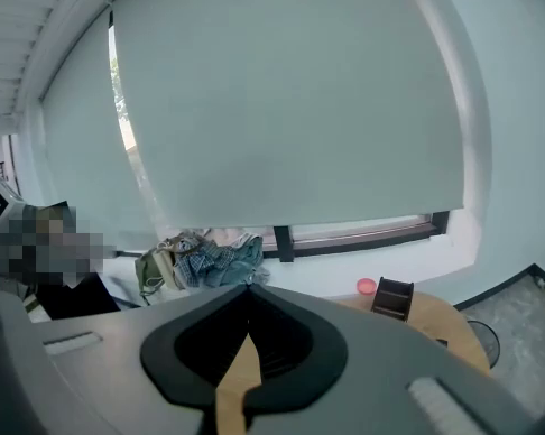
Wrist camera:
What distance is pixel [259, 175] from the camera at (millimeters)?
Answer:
739 millimeters
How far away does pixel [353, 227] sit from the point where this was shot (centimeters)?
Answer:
101.5 centimeters
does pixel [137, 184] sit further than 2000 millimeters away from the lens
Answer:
no
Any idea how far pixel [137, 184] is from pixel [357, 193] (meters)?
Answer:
1.227 meters
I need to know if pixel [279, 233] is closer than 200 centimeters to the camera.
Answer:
yes
